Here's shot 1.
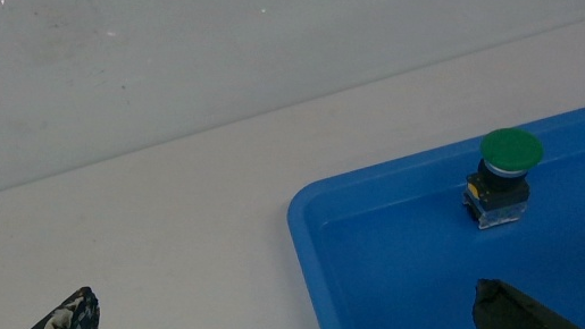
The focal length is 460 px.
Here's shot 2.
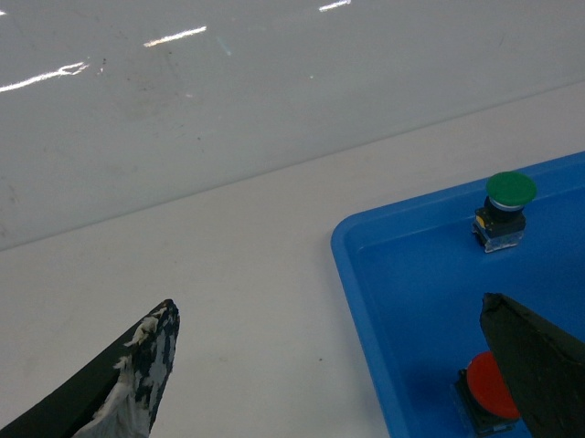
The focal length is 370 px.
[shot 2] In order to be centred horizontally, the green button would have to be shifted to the left.
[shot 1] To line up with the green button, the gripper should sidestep right.
